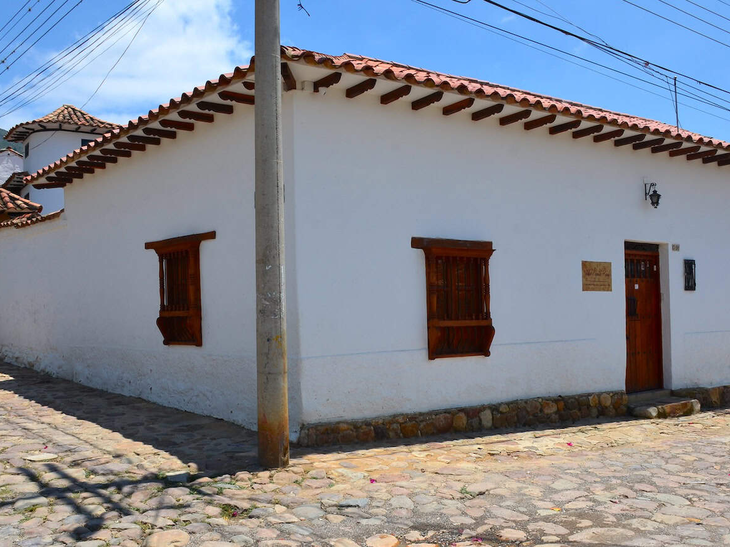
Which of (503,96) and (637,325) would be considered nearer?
(503,96)

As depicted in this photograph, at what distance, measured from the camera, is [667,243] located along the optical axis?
9.51 meters

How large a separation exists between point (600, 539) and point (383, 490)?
156cm

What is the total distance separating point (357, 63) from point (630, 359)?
5.45 m

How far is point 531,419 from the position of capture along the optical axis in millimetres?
7821

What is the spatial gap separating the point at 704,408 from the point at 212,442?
6.88 meters

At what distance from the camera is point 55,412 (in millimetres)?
7879

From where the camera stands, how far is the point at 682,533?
427 centimetres

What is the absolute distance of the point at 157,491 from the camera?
16.1ft

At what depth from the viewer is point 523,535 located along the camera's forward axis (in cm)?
425

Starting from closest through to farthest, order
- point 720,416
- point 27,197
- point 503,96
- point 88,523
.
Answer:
point 88,523 → point 503,96 → point 720,416 → point 27,197

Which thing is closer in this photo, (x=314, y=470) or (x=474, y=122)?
(x=314, y=470)

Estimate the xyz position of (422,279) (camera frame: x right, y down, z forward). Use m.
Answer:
(0.59, 0.06, 7.13)

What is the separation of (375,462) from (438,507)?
3.94 ft

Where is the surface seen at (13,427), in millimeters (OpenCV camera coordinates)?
(-3509, 1535, 6941)

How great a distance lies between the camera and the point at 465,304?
7487 millimetres

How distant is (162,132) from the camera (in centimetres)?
773

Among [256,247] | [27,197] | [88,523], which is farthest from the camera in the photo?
[27,197]

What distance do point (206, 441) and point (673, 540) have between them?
3.99m

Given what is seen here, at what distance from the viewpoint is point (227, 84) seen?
613cm

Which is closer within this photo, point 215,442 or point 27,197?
point 215,442

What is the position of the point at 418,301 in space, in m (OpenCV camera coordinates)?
(0.54, 0.28, 7.08)

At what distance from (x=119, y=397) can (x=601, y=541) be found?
21.6 feet
